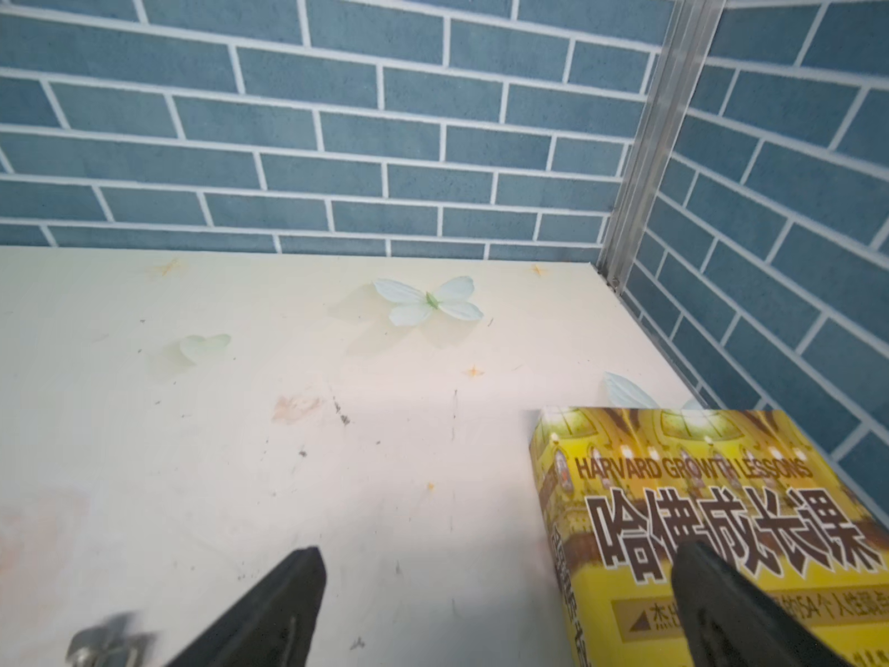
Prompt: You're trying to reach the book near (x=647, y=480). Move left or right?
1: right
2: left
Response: 1

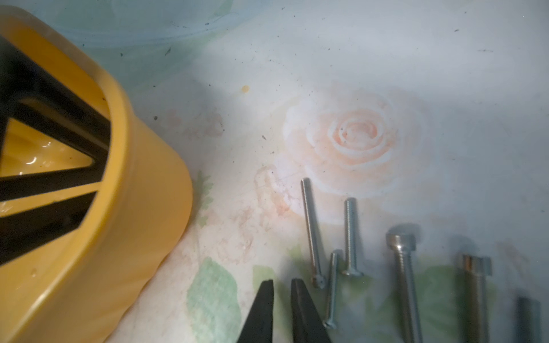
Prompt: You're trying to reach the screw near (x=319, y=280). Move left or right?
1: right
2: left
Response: 1

